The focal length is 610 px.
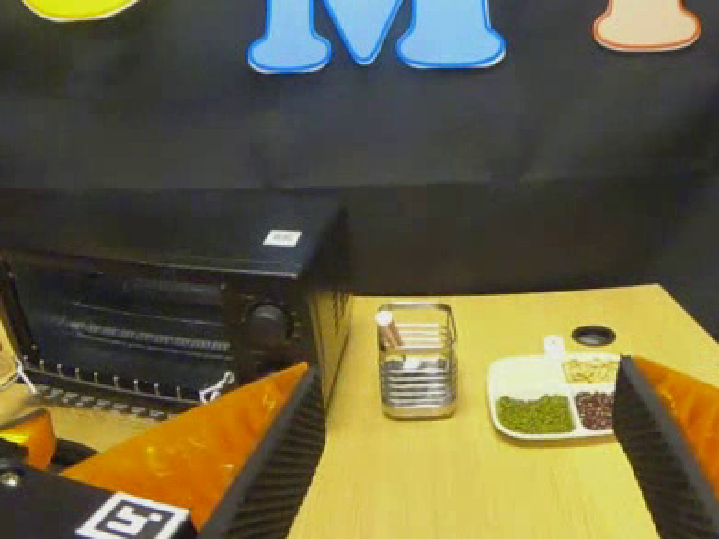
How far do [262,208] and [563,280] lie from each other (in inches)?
16.48

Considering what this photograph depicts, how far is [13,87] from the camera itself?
0.772m

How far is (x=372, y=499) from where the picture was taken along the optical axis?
1.465ft

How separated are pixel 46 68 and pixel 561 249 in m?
0.806

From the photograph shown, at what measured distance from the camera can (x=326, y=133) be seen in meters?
0.752

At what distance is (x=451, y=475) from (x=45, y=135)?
0.765m

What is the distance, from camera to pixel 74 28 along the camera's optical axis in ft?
2.406

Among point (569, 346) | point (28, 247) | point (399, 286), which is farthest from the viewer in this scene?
point (399, 286)

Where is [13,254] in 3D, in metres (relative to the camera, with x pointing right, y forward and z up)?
(-0.334, 0.504, -0.007)

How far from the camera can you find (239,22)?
70.9 cm

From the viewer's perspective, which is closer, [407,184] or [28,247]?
[28,247]

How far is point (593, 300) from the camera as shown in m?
0.737

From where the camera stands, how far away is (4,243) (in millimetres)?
511

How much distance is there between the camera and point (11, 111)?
78.9 centimetres

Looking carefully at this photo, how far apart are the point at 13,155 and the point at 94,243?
1.461ft

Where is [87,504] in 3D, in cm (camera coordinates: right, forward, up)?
(-4.7, 8.7, -4.9)

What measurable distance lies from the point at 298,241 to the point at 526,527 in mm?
334

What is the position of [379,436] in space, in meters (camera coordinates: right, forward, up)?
(0.013, 0.527, -0.176)

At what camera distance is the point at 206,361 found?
59.5 cm

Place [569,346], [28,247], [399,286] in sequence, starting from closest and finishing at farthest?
[28,247] < [569,346] < [399,286]

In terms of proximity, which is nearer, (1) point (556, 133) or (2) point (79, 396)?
(2) point (79, 396)

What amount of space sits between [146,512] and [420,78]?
0.706 meters
